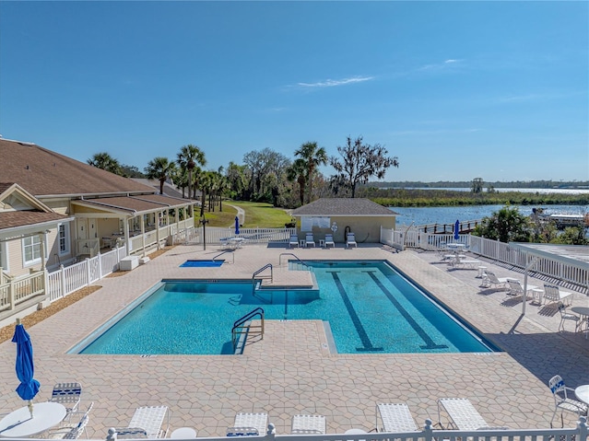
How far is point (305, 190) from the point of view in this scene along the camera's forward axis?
57.4 meters

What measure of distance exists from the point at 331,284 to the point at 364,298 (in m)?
2.31

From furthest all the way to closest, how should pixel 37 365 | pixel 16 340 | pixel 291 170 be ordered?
pixel 291 170 → pixel 37 365 → pixel 16 340

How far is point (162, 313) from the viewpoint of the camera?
40.7 ft

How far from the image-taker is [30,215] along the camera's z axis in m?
11.5

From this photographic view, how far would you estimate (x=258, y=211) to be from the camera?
53.2 metres

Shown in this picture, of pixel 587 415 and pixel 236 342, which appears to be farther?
pixel 236 342

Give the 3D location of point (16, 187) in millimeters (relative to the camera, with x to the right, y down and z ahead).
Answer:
(-8762, -1045, 11342)

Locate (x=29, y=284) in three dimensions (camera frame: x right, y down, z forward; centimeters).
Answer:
(-816, 195, 1108)

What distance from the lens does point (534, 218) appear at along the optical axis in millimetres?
36276

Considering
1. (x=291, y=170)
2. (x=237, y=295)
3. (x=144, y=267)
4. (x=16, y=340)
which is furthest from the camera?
(x=291, y=170)

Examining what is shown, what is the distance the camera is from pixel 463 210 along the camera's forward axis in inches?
3065

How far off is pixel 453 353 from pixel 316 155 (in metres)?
33.6

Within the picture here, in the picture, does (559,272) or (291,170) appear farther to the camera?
(291,170)

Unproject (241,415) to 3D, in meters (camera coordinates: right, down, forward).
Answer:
(-0.81, 3.02, 5.58)

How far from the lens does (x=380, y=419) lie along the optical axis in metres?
5.79

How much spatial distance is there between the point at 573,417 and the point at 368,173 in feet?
135

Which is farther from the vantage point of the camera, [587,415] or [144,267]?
[144,267]

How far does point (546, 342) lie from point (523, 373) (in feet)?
6.79

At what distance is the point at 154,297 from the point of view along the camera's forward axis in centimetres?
1399

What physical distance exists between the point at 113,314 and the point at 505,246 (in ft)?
57.3

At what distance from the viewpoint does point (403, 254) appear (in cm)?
2091

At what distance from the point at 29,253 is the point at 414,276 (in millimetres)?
15763
